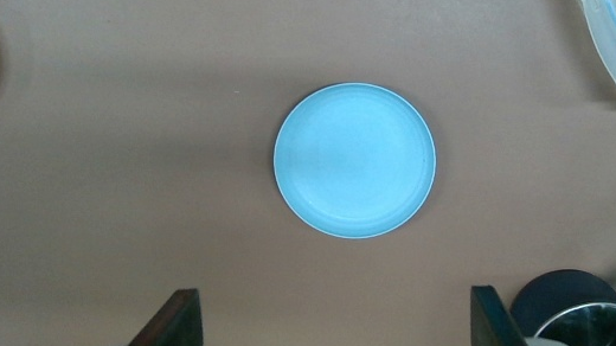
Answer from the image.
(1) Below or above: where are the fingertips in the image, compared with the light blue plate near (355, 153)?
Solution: below
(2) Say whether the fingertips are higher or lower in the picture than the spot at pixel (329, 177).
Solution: lower
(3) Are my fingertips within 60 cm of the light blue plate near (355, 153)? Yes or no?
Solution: yes
